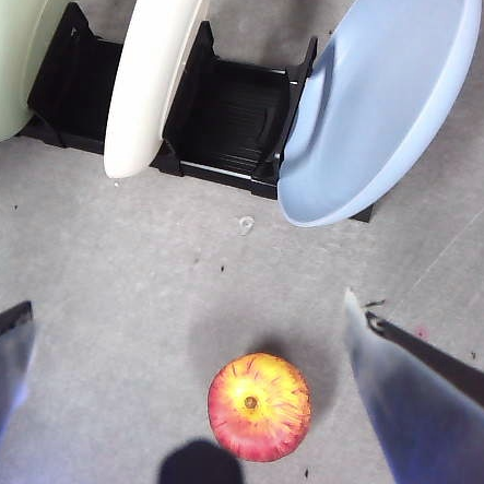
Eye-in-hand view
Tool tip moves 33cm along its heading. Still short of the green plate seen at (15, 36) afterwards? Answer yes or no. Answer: no
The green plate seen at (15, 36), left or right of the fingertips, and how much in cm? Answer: left 12.5cm
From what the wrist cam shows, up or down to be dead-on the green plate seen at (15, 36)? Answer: up
